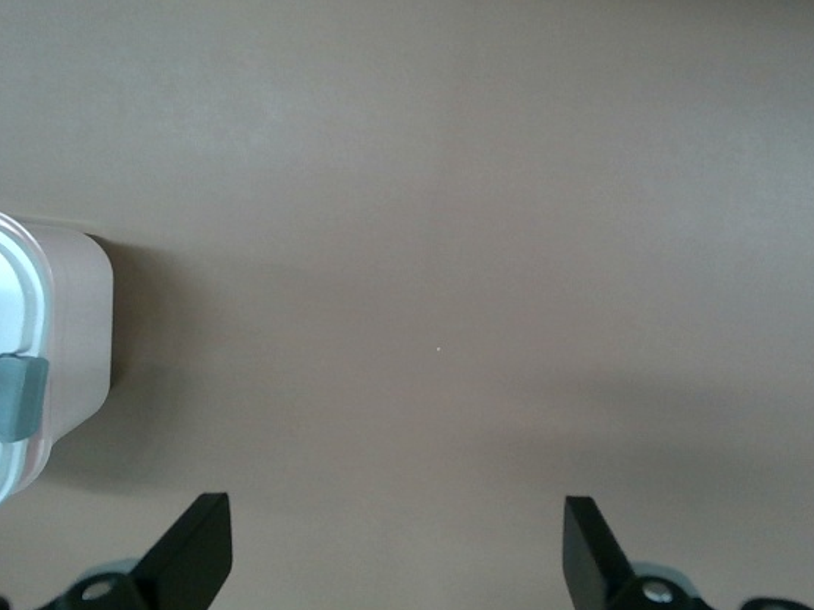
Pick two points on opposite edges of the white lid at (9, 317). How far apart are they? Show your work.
Physical size ~ 21.2 cm
Edge pixels: (9, 219), (9, 493)
Size in pixels = 493 - 219 = 274 px
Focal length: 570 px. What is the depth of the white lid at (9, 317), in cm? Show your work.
Distance from the camera = focal length * physical size / size in pixels = 570 * 21.2 / 274 = 44.1 cm
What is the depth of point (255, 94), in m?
0.542
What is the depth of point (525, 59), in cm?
53.8
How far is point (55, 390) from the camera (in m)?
0.448
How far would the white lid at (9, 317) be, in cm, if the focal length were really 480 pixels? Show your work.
Distance from the camera = focal length * physical size / size in pixels = 480 * 21.2 / 274 = 37.1 cm
